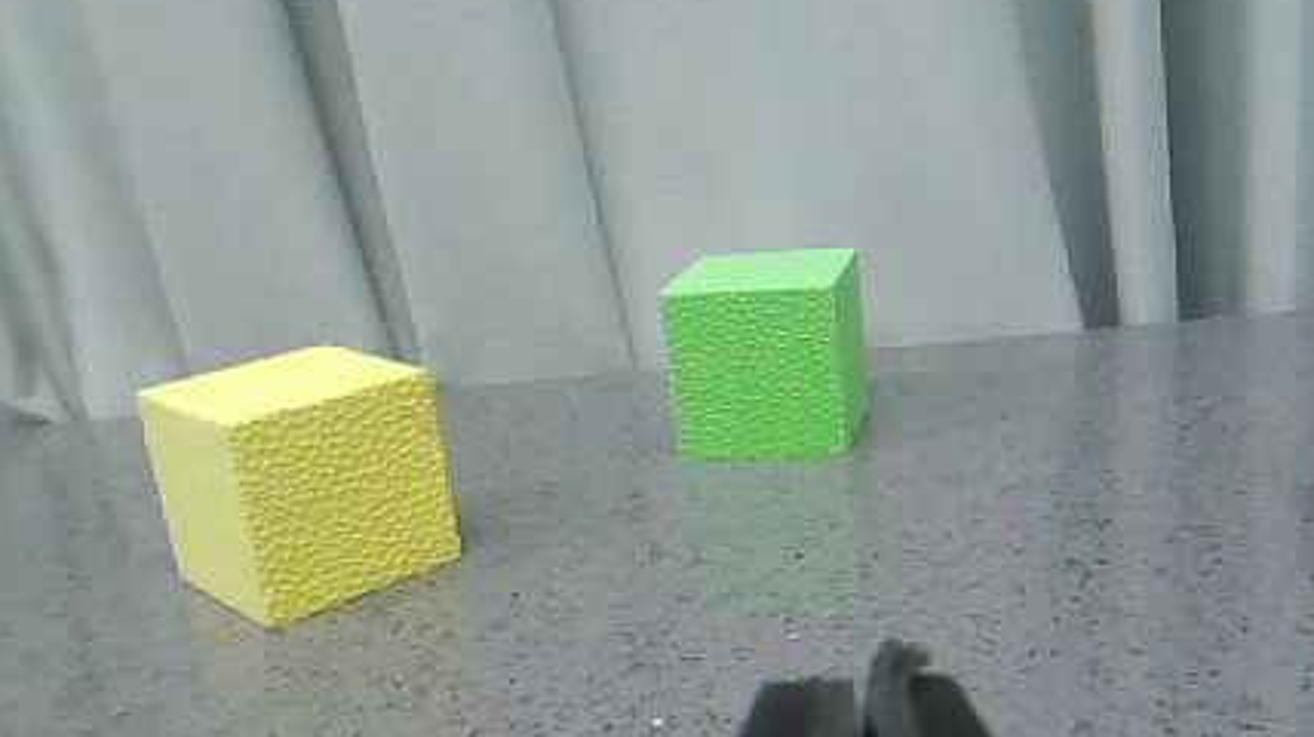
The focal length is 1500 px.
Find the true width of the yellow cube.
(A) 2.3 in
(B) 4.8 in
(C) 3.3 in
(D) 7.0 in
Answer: C
